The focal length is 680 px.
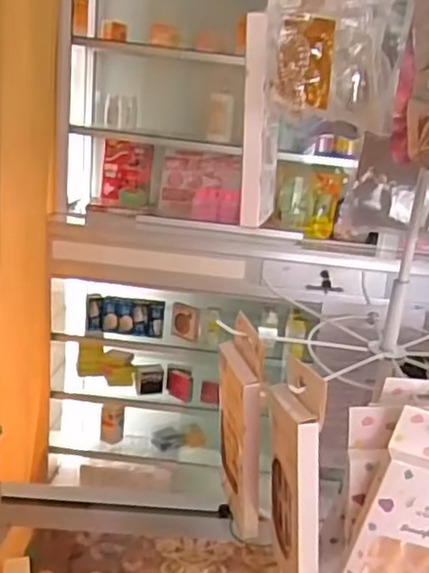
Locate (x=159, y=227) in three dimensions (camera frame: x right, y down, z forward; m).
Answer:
(-0.152, -0.160, 1.900)

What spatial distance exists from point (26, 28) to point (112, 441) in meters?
1.176

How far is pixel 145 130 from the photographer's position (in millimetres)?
2080

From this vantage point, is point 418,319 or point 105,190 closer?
point 418,319

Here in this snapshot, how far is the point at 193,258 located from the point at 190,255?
0.012 meters

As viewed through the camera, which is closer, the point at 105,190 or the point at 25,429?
the point at 25,429

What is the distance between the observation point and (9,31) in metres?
1.404

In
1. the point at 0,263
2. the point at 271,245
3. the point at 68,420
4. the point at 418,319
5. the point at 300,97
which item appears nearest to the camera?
the point at 300,97

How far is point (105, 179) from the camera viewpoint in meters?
2.142

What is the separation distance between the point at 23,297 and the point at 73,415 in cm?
89.1

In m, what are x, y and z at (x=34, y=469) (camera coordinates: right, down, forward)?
(-0.468, 0.475, 1.742)

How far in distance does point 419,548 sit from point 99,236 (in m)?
1.662

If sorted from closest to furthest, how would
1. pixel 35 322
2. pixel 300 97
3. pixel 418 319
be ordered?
pixel 300 97 → pixel 418 319 → pixel 35 322

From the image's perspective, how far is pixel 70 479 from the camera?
2.070 m

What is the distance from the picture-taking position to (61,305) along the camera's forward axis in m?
2.139

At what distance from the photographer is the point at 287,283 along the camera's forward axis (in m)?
1.820

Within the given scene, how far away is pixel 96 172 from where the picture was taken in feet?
7.028

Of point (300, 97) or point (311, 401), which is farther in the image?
point (311, 401)

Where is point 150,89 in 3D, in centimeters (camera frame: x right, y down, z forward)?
(-18.4, -56.8, 202.2)

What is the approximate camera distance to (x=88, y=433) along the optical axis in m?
2.357

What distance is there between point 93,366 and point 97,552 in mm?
540

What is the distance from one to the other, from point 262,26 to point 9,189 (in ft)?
3.886

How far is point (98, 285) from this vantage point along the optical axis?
6.625ft
